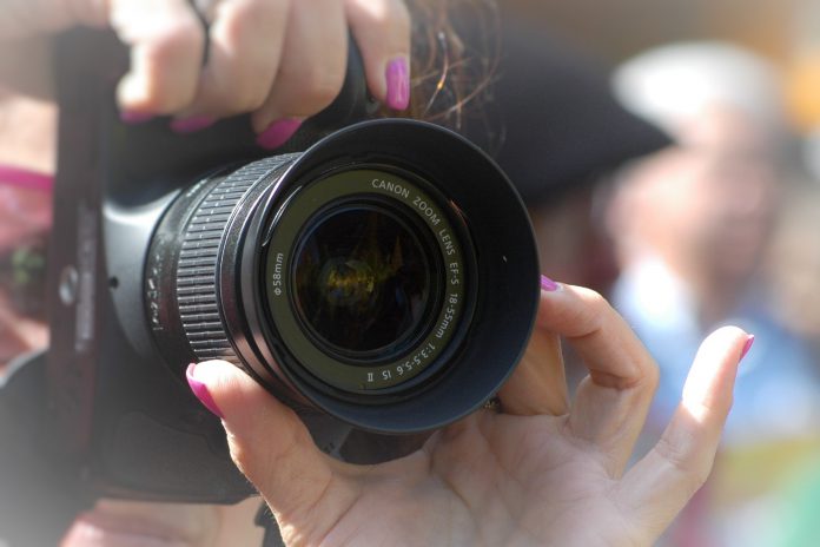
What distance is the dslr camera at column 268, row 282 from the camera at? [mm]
approximately 445 millimeters

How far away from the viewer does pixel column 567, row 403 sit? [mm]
approximately 520 millimeters

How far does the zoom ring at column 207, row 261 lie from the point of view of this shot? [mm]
approximately 465 millimeters

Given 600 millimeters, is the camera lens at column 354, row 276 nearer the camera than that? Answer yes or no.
yes

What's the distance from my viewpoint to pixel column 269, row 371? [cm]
approximately 44.3 centimeters

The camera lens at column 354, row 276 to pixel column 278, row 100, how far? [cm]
approximately 5.4 centimeters

